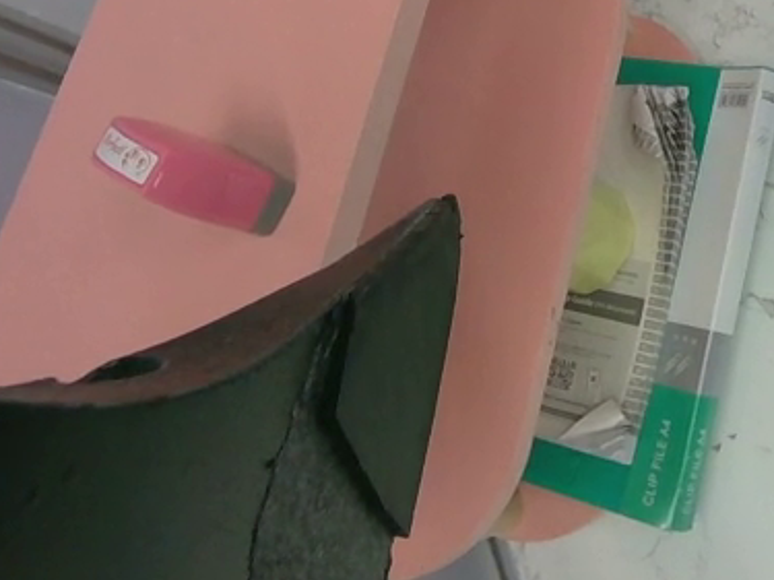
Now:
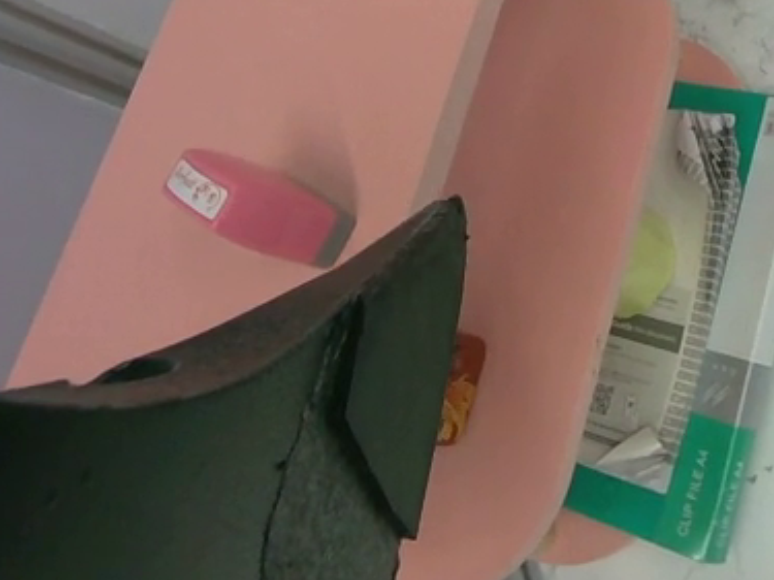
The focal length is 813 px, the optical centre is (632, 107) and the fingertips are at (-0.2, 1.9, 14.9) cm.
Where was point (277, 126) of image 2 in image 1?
[213, 99]
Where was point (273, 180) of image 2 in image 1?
[209, 149]
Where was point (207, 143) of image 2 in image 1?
[139, 112]
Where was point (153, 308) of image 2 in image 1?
[91, 283]
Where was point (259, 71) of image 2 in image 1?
[193, 45]
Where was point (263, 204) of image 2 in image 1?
[199, 172]
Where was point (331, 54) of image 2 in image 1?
[266, 26]
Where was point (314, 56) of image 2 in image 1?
[250, 29]
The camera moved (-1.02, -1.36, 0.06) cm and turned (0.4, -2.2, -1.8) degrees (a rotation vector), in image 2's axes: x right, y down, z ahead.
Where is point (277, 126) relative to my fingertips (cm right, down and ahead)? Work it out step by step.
In image 1: (213, 99)
Lens distortion: small
Without the rotation = (213, 99) rotated by (-0.4, 2.2, 1.8) degrees = (252, 92)
Shift in y = 92 - 126 = -34 px
Pixels from centre = 92 - 107 = -15 px
Depth = (focal length * move down - pixels from centre * move ahead) / shift = (813 * (-1.36) - (-15) * 0.06) / (-34) = (-1105.68 - (-0.9)) / (-34) = -1104.78 / (-34) = 32.5 cm
Right of the camera ~ -14.4 cm
Down from the camera ~ 0.8 cm
Offset = (right, down, depth) - fingertips = (-14.4, 0.8, 32.5) - (-0.2, 1.9, 14.9) = (-14.2, -1.1, 17.6) cm
Would the fingertips close on that exact spot? no
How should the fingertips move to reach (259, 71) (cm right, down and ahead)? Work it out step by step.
In image 1: (193, 45)
Lens distortion: small
Without the rotation = (193, 45) rotated by (-0.4, 2.2, 1.8) degrees = (235, 39)
Shift in y = 39 - 71 = -32 px
Pixels from centre = 39 - 107 = -68 px
Depth = (focal length * move down - pixels from centre * move ahead) / shift = (813 * (-1.36) - (-68) * 0.06) / (-32) = (-1105.68 - (-4.08)) / (-32) = -1101.6 / (-32) = 34.4 cm
Right of the camera ~ -16.0 cm
Down from the camera ~ -1.6 cm
Offset = (right, down, depth) - fingertips = (-16.0, -1.6, 34.4) - (-0.2, 1.9, 14.9) = (-15.8, -3.5, 19.5) cm
Would the fingertips close on that exact spot? no
